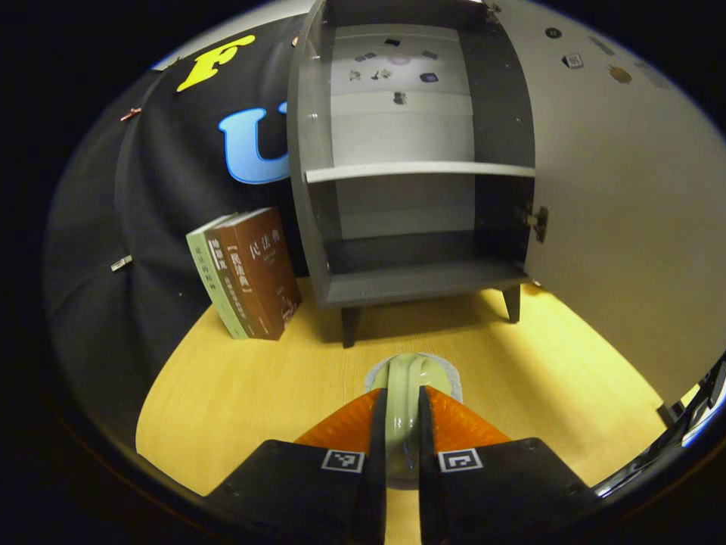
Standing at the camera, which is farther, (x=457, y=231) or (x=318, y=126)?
(x=457, y=231)

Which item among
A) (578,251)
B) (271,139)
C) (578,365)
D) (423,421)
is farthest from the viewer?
(271,139)

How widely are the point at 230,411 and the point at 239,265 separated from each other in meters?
0.291

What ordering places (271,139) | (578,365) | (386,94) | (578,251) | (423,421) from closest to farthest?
1. (423,421)
2. (578,251)
3. (578,365)
4. (386,94)
5. (271,139)

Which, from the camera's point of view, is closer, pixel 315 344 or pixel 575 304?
pixel 575 304

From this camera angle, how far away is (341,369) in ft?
1.257

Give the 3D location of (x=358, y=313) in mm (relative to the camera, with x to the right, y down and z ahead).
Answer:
(-10, 84, 428)

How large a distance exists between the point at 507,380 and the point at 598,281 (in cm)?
21.8

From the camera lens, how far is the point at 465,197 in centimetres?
53.6

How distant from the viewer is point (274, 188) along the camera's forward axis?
639 mm

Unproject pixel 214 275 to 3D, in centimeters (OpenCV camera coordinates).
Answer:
(-28.9, 0.4, 40.4)

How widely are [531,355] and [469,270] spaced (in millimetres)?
207

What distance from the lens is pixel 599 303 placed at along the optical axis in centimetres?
17.5

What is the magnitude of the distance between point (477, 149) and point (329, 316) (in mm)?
588

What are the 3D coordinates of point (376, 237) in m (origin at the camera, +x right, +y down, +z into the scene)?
(0.033, -0.097, 0.583)

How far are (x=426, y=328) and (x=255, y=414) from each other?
364 mm

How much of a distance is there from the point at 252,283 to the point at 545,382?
54.2 centimetres

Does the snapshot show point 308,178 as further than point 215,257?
No

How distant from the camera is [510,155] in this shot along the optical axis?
1.153 ft

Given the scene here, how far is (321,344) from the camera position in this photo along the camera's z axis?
455mm

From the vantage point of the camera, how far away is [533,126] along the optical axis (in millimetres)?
253

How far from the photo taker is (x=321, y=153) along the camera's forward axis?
0.397 meters

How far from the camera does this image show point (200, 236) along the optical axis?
36.1 cm
